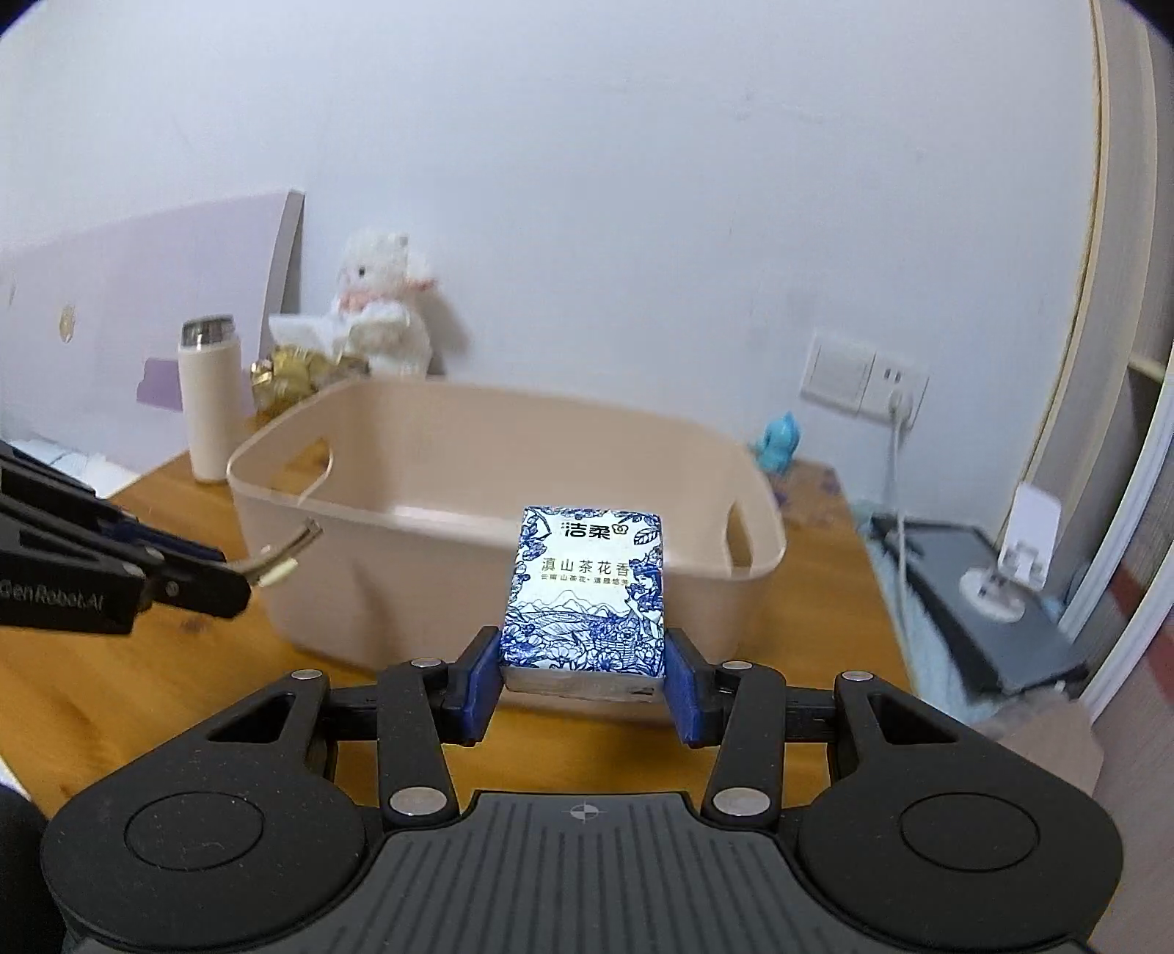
object width the blue-and-white tissue pack (cm):
4
closer one (the beige plastic bin, the blue-and-white tissue pack):
blue-and-white tissue pack
